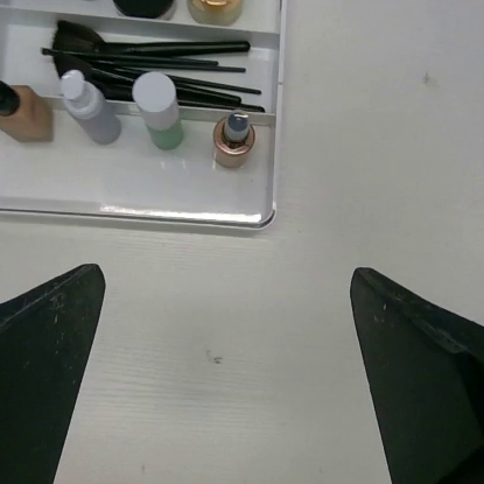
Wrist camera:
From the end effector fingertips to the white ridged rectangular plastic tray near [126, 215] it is 29.8 cm.
